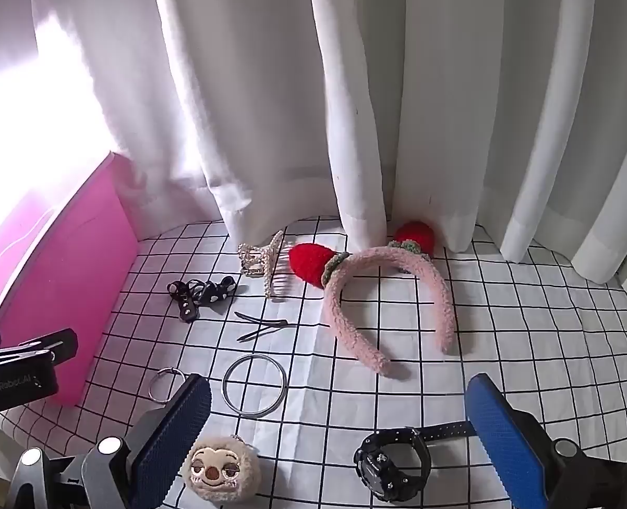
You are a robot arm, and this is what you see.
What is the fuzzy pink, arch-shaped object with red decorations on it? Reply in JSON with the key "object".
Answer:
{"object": "headband"}
Could you check which is nearer to the camera, the table at column 546, row 358 or the plush keychain at column 220, row 473? Answer in a sentence.
Answer:
The closer one is the plush keychain.
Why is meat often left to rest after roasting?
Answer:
So its juices redistribute
Compute the depth of the wristwatch at column 392, row 465 in camera coordinates. Answer in a sentence.
Answer:
The camera is 206 mm from the wristwatch at column 392, row 465.
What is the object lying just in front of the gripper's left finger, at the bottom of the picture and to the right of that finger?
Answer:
It is a small, round, fluffy plush toy with a face.
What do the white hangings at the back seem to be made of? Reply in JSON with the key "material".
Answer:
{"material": "fabric"}
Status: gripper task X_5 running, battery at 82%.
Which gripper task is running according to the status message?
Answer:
The gripper task running is X_5.
